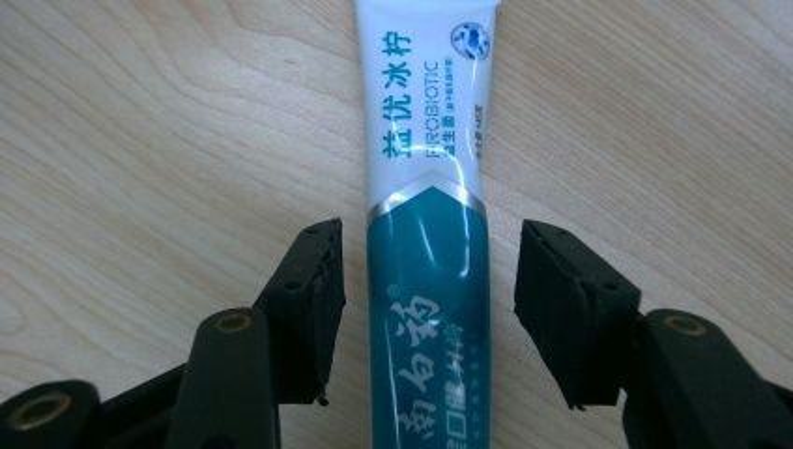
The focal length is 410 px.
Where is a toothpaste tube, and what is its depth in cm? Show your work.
Position in the image: (425, 36)
Endpoints: (369, 224), (485, 224)
Size in pixels = 485 - 369 = 116 px
True size ≈ 3.2 cm
Distance = focal length * true size / size in pixels = 410 * 3.2 / 116 = 11.3 cm
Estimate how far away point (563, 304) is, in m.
0.079
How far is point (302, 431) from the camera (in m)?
0.127
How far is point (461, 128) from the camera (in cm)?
11.2
